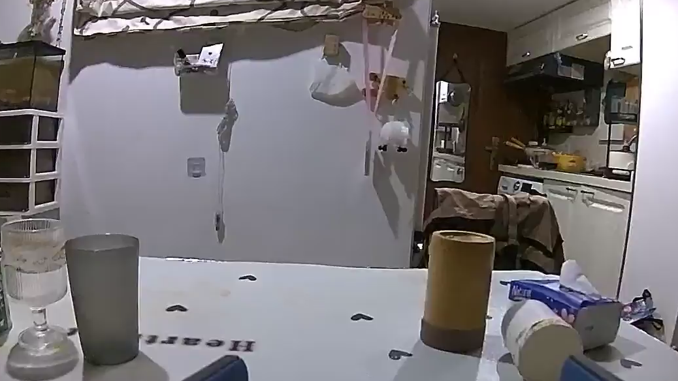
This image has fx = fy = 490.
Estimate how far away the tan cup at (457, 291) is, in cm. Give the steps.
Actual span ≈ 6.5 cm
Edge pixels: (426, 288), (488, 294)
Apparent span = √((488 - 426)² + (294 - 288)²) = 62 px
Distance from the camera = focal length × actual span / apparent span = 490 × 6.5 / 62 = 51.4 cm
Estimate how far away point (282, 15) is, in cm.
122.5
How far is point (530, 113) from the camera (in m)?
3.614
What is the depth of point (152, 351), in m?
0.421
